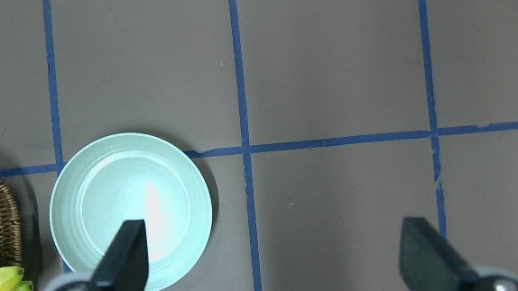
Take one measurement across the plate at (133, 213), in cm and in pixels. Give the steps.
Physical size: about 19.7 cm
Opposite edges: (55, 184), (209, 234)
Apparent size = sqrt((209 - 55)^2 + (234 - 184)^2) = 162 px
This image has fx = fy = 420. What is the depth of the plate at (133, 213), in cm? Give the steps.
Depth = focal length * physical size / apparent size = 420 * 19.7 / 162 = 51.1 cm
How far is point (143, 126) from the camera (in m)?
0.54
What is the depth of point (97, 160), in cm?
52.5
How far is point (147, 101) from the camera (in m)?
0.54
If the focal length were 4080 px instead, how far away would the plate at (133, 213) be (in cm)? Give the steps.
Depth = focal length * physical size / apparent size = 4080 * 19.7 / 162 = 496.1 cm
